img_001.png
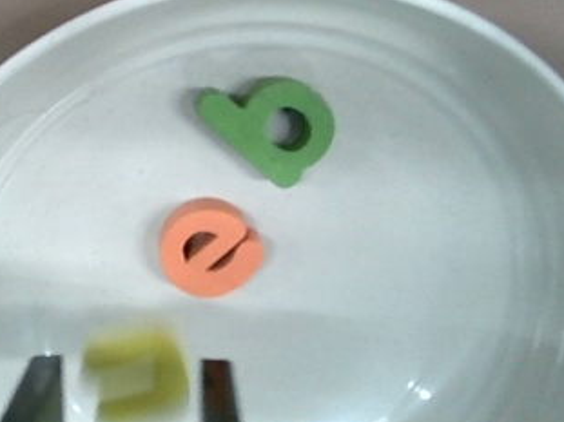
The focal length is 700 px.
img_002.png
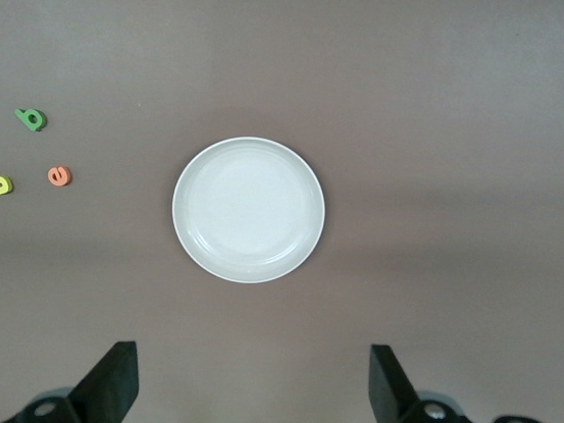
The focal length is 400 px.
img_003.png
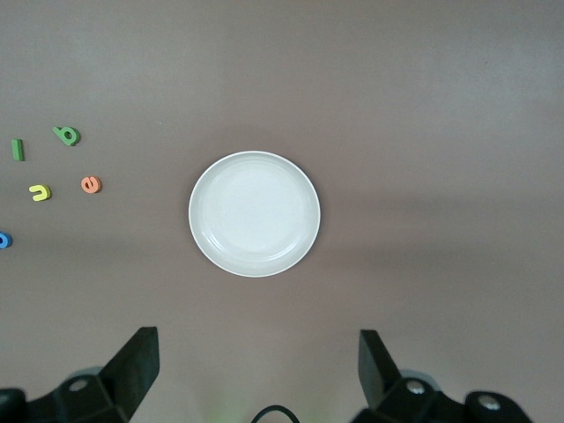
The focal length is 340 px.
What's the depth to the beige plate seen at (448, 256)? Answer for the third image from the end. 206 millimeters
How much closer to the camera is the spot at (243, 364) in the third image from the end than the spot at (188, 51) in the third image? 268 millimeters
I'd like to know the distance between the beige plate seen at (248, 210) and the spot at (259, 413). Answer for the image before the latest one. 337 millimeters
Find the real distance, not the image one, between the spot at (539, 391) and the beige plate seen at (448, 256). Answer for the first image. 48 millimeters
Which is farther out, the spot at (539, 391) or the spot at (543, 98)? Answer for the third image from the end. the spot at (539, 391)
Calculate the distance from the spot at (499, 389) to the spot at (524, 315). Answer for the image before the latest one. 131 millimeters
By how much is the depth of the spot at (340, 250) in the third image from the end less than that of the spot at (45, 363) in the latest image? 409 millimeters
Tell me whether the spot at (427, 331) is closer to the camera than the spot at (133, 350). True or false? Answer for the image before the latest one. false
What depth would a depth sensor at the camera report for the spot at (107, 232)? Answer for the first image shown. 184 millimeters
